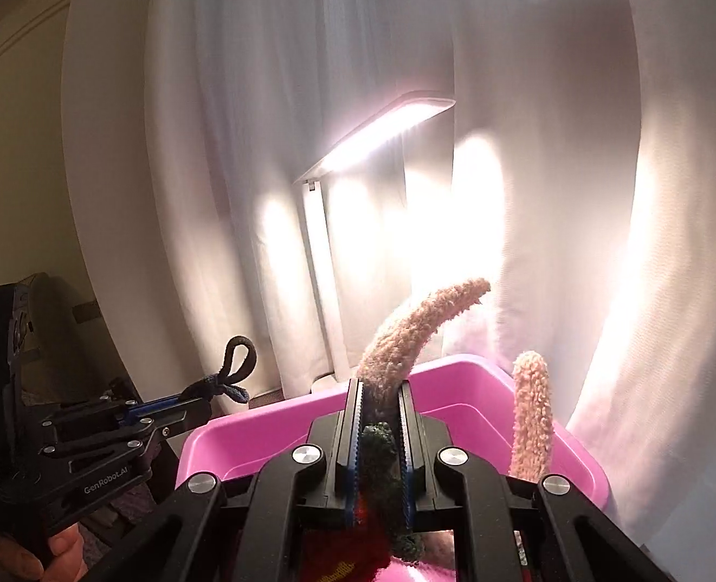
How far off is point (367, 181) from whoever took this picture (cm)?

Somewhere near 49.8 cm.

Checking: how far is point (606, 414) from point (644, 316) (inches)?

The distance is about 3.6 in.

